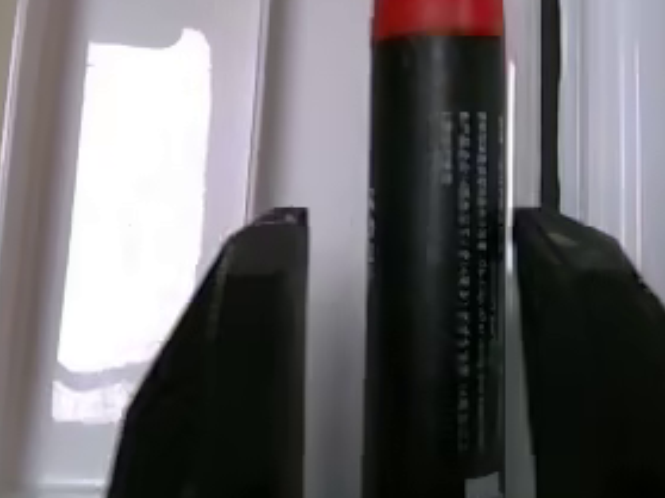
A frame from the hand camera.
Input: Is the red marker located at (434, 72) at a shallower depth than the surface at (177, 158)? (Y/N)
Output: Y
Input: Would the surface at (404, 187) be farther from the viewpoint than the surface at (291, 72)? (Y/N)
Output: N
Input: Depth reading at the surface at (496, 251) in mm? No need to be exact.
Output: 114
